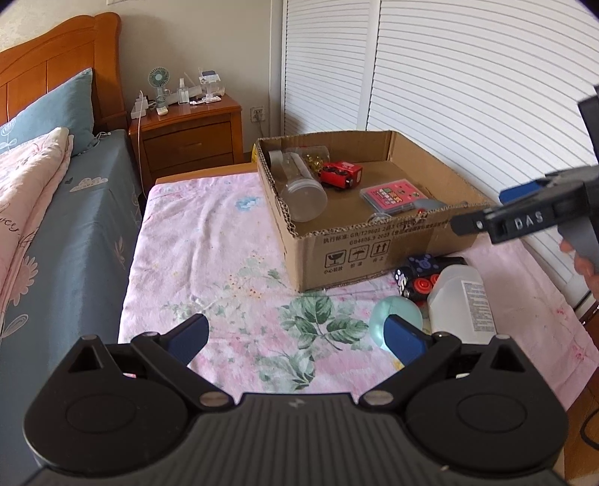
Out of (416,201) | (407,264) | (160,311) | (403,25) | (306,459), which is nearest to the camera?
(306,459)

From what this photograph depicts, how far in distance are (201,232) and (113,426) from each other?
1.063 feet

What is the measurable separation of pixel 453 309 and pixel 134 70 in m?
1.528

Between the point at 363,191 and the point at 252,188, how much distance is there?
17.0cm

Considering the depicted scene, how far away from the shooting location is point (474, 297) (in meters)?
0.201

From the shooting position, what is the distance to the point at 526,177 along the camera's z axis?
16.16 inches

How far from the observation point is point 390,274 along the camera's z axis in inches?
11.95

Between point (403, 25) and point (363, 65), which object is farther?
point (363, 65)

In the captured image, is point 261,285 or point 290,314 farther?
point 261,285

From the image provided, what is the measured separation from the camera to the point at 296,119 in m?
1.351

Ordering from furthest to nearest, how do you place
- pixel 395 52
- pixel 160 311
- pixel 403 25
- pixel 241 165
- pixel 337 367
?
pixel 395 52, pixel 403 25, pixel 241 165, pixel 160 311, pixel 337 367

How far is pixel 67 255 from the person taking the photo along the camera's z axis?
1.403ft

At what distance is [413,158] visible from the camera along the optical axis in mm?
418

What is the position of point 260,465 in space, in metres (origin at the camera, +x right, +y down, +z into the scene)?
(-0.007, 0.039, 0.040)

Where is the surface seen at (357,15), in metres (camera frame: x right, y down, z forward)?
(0.203, -0.784, 0.662)

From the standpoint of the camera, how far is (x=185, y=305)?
266 millimetres

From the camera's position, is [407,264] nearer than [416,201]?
Yes

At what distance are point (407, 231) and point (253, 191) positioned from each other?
0.811 feet

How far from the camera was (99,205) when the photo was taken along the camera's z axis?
0.562 meters

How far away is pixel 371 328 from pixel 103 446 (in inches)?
9.18

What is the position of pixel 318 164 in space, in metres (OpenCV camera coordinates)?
(0.035, -0.133, 0.416)

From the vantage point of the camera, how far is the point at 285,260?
293mm

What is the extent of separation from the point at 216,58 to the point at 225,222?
1284 millimetres
